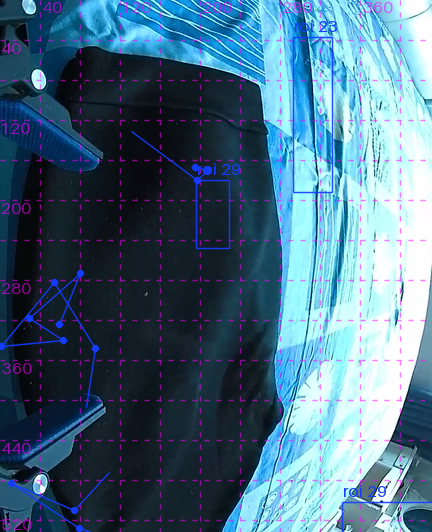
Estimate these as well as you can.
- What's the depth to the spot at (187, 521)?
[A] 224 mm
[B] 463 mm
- [A]
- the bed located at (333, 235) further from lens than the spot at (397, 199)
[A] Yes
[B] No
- [B]
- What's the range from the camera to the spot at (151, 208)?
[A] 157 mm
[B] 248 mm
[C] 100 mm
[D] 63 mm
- [A]
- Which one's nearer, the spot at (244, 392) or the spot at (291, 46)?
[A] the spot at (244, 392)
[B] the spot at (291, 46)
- [A]
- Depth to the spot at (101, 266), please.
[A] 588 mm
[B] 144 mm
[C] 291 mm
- [B]
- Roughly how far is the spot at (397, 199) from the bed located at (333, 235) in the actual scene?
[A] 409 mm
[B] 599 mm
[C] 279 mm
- [A]
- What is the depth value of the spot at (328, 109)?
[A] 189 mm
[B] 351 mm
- [B]
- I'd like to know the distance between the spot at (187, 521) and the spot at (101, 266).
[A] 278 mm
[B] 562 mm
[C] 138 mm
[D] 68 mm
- [A]
